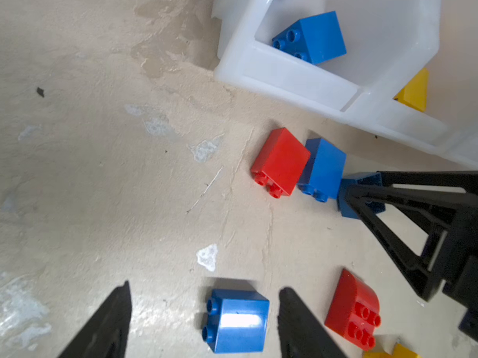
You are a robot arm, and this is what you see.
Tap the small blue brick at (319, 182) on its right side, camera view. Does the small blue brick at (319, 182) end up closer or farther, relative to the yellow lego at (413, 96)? Farther
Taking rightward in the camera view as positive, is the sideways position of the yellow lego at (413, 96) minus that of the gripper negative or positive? Positive
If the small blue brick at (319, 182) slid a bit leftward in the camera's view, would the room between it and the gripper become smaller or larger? Smaller
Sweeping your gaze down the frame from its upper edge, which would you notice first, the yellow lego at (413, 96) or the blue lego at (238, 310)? The yellow lego
